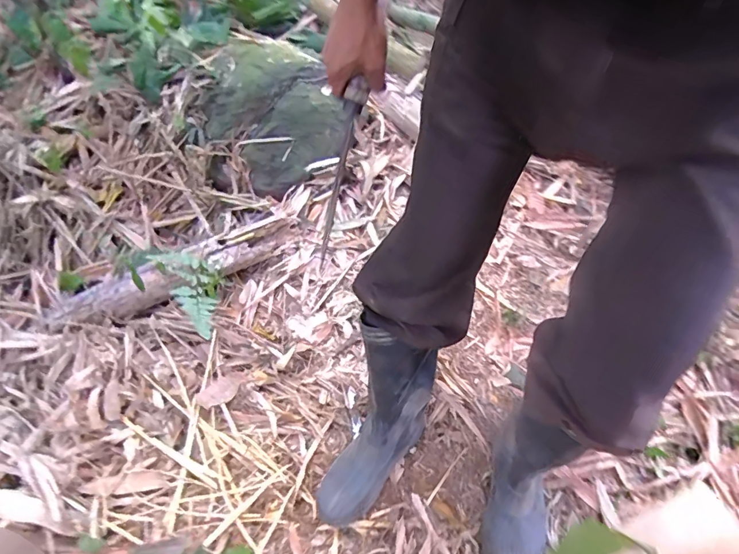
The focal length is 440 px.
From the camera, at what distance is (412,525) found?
761mm

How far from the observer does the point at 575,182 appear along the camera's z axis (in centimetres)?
131.5

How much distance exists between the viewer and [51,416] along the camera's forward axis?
34.46 inches

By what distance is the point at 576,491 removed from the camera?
786 mm

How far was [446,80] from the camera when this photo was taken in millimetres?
500

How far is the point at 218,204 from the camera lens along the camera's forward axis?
1.209m

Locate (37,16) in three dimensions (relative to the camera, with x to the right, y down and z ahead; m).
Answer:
(-1.127, -0.882, 1.496)

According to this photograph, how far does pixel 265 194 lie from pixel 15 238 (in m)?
0.821

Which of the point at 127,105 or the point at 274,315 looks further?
the point at 127,105

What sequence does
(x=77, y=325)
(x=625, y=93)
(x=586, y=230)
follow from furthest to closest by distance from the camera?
1. (x=586, y=230)
2. (x=77, y=325)
3. (x=625, y=93)

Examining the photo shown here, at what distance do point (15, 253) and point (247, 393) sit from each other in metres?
1.053

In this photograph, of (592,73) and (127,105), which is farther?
(127,105)

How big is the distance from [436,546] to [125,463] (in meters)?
0.609

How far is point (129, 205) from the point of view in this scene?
129.2 cm

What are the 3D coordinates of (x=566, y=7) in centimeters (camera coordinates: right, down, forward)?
(20.3, -27.8, 45.4)

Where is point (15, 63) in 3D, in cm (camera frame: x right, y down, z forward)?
(-133.8, -80.6, 166.9)

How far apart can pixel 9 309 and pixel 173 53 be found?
921mm

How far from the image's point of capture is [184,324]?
3.458ft

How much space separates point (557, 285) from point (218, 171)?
98.8 cm

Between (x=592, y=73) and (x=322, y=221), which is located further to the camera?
(x=322, y=221)

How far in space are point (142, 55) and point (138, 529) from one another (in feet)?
4.106

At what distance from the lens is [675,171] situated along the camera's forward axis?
42.2 cm

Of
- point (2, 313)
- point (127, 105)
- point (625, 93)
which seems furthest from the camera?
point (127, 105)
